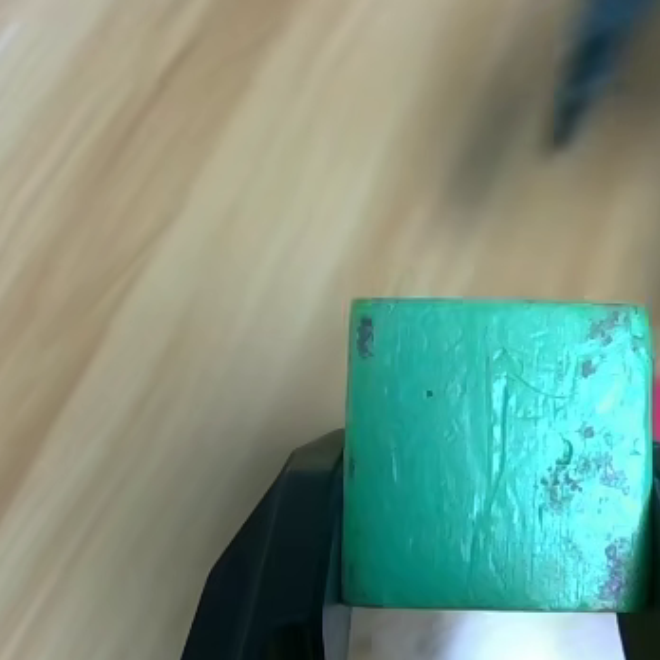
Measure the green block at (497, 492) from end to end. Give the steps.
Physical size ~ 3.8 cm
Opposite edges: (494, 610), (502, 302)
Size in the image = sqrt((502 - 494)**2 + (610 - 302)**2) = 308 px
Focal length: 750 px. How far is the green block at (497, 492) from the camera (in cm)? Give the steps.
Distance from the camera = focal length * physical size / size in the image = 750 * 3.8 / 308 = 9.3 cm
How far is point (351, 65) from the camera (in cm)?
27.1
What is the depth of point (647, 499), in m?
0.092
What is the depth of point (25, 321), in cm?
23.3
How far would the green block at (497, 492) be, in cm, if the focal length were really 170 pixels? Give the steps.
Distance from the camera = focal length * physical size / size in the image = 170 * 3.8 / 308 = 2.1 cm
